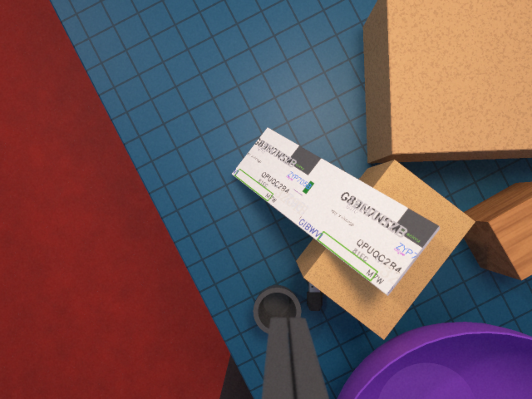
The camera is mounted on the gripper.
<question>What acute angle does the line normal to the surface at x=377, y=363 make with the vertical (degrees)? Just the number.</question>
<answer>86</answer>
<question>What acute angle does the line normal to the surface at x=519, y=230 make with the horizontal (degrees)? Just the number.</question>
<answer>90</answer>
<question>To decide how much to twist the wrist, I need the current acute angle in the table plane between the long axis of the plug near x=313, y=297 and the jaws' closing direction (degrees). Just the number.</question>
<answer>88</answer>
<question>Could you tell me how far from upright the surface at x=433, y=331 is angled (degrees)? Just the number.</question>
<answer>7</answer>
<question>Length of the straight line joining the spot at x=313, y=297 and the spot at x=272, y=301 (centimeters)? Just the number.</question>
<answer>4.6</answer>
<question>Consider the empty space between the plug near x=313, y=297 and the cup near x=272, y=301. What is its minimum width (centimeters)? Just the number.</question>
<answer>1.4</answer>
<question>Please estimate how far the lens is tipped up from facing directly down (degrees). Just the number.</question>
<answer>0</answer>
